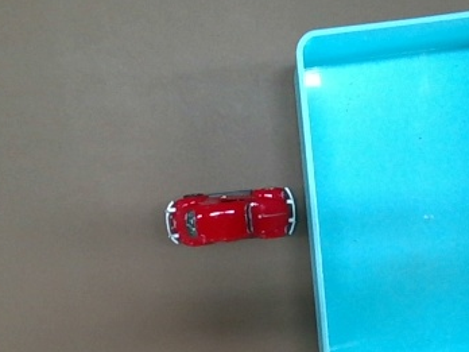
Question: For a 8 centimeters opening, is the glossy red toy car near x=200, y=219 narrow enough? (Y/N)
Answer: Y

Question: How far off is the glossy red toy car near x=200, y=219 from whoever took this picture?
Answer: ~45.1 centimeters

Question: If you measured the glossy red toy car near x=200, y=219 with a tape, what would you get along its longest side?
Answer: ~11.8 centimeters

